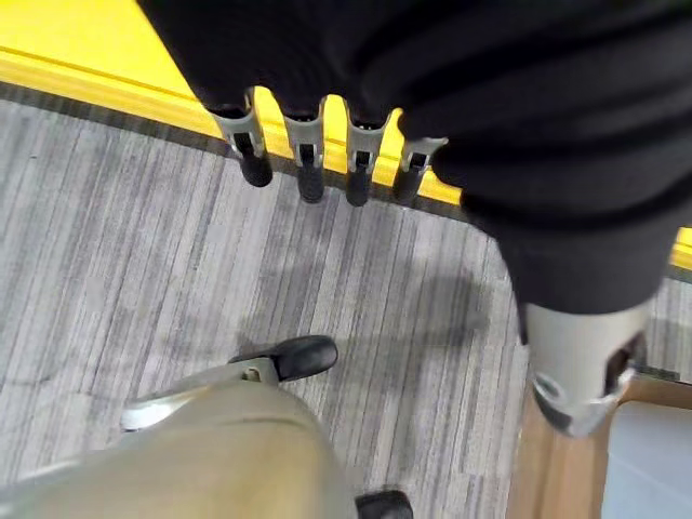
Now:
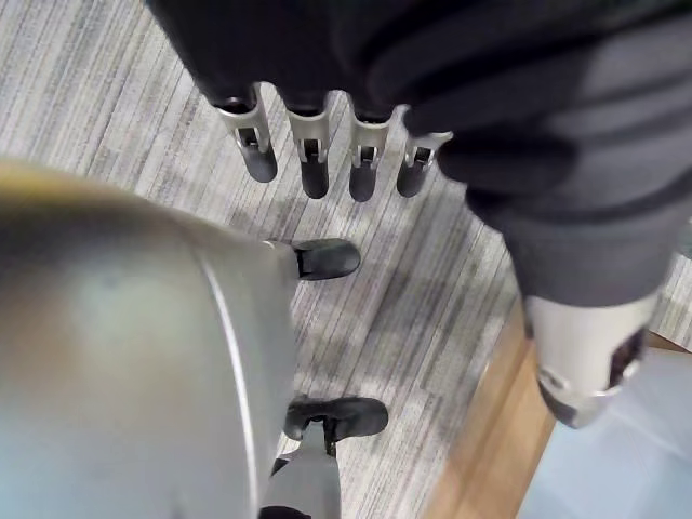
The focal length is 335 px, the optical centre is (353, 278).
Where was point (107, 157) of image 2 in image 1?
[123, 310]
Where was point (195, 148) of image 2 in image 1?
[203, 285]
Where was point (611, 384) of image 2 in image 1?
on the gripper
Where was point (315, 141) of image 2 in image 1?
on the gripper
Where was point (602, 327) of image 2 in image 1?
on the gripper
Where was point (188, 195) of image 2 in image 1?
[203, 329]
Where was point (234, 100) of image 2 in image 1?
on the gripper
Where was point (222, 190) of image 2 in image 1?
[234, 318]
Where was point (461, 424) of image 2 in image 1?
[508, 500]
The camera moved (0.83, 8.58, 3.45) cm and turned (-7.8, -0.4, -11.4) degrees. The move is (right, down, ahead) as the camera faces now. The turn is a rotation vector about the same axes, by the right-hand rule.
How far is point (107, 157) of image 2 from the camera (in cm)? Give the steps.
Same point in image 1: (123, 310)
Lens distortion: small
Without the rotation = (123, 310) rotated by (7.8, 0.4, 11.4) degrees = (128, 219)
Parallax in y = 219 - 157 = 62 px
Pixels from centre = 219 - 278 = -59 px
Depth = (focal length * move down - pixels from centre * move ahead) / parallax = (335 * 8.58 - (-59) * 3.45) / 62 = (2874.3 - (-203.55)) / 62 = 3077.85 / 62 = 49.6 cm
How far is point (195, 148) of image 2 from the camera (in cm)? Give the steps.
Same point in image 1: (203, 285)
Lens distortion: small
Without the rotation = (203, 285) rotated by (7.8, 0.4, 11.4) degrees = (210, 210)
Parallax in y = 210 - 148 = 62 px
Pixels from centre = 210 - 278 = -68 px
Depth = (focal length * move down - pixels from centre * move ahead) / parallax = (335 * 8.58 - (-68) * 3.45) / 62 = (2874.3 - (-234.6)) / 62 = 3108.9 / 62 = 50.1 cm
